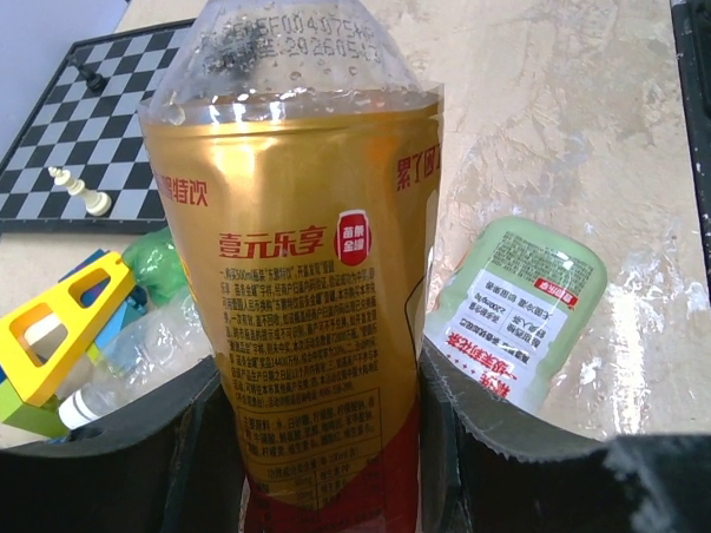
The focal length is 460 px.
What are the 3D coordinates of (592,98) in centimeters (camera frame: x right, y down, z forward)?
(20.1, -14.3, 38.6)

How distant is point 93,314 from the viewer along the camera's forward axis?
0.373m

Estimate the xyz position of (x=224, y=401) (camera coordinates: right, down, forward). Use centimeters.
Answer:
(-2.7, 2.8, 9.4)

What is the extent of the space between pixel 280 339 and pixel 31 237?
56.6 cm

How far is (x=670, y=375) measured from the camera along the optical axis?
281 mm

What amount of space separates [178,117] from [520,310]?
0.704ft

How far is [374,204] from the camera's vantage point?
0.263ft

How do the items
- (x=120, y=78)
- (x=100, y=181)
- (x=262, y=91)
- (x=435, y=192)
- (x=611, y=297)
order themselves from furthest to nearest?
(x=120, y=78) > (x=100, y=181) > (x=611, y=297) > (x=435, y=192) > (x=262, y=91)

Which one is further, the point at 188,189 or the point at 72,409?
the point at 72,409

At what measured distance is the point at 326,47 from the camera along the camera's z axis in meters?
0.079

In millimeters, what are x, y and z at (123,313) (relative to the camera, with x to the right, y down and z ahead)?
(-198, 40, 389)

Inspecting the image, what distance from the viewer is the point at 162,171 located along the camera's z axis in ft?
0.270

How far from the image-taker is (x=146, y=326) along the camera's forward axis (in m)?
0.340

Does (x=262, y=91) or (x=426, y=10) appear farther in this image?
(x=426, y=10)

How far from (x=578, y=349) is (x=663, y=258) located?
8.9 centimetres

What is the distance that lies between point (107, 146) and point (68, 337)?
0.830 ft

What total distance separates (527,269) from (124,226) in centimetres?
38.2

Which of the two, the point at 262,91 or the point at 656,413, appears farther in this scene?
the point at 656,413

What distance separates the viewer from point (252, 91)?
75mm

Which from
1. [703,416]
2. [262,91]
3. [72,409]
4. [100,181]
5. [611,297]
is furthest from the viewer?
[100,181]

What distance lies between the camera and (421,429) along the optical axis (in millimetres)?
77

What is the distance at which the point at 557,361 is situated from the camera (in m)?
0.242

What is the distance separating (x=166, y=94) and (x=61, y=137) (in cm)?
59.3
